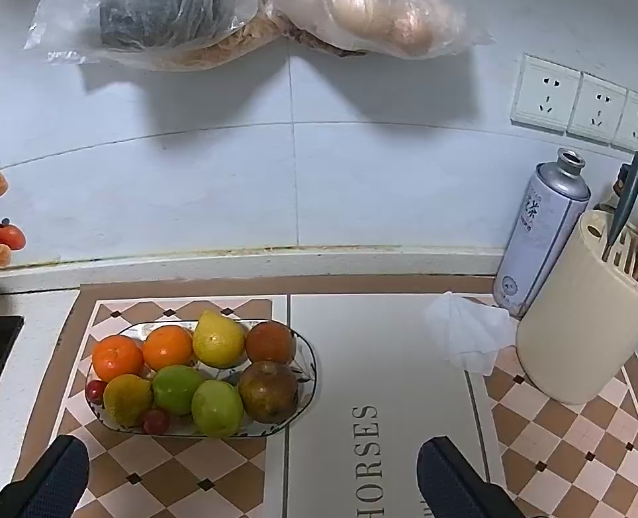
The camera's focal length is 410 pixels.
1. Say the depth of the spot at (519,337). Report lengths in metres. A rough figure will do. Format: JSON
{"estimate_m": 0.50}
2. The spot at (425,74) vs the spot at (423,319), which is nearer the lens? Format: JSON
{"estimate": "spot at (425,74)"}
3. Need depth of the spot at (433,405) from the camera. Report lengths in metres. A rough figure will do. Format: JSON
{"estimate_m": 0.44}
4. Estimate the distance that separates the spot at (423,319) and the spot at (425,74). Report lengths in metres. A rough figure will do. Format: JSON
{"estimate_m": 0.31}
